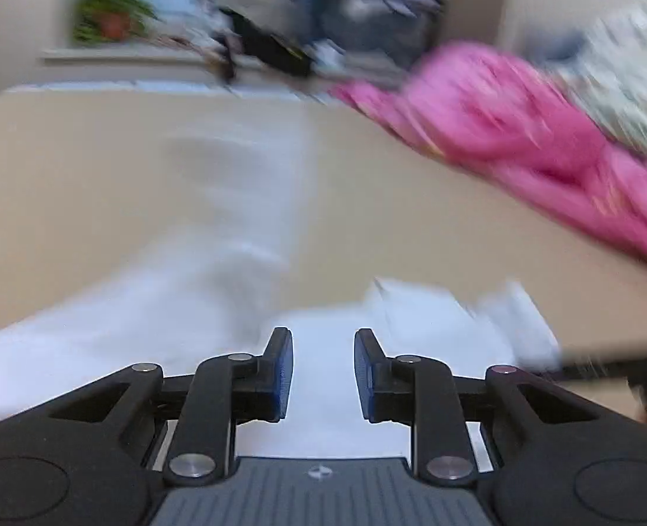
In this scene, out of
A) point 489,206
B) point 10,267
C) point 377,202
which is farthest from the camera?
point 489,206

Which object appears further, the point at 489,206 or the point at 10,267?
the point at 489,206

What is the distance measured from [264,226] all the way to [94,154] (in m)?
0.388

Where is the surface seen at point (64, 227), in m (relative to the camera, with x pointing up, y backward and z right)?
(0.041, -0.507, -0.342)

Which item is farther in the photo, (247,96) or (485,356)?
(247,96)

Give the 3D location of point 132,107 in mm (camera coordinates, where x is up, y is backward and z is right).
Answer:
(401, -1024, -505)

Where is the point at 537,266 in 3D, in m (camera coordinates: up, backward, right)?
(-0.010, -0.689, 0.367)

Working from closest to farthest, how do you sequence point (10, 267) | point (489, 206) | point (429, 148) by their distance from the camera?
point (10, 267) → point (489, 206) → point (429, 148)

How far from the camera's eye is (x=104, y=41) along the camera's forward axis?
171.9 centimetres

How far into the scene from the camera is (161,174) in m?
0.703

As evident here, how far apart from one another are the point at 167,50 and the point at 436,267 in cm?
170.7

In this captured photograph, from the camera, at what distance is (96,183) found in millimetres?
628

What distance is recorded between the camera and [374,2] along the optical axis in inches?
72.67

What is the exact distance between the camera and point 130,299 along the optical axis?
16.12 inches

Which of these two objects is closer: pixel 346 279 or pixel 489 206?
pixel 346 279

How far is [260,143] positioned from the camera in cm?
94.2

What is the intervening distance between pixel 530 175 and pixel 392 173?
365mm

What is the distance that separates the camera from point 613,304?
2.056ft

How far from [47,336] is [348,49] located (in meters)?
2.023

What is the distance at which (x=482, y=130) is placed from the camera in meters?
1.045

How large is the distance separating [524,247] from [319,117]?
750 mm

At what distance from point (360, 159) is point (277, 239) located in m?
0.459

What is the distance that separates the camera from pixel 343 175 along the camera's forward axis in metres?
0.867
